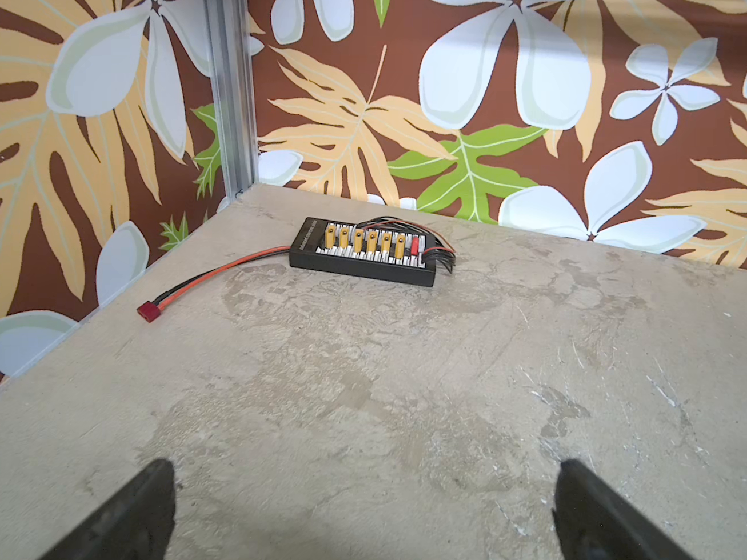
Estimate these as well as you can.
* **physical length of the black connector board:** 13.6 centimetres
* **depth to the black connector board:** 37.6 centimetres
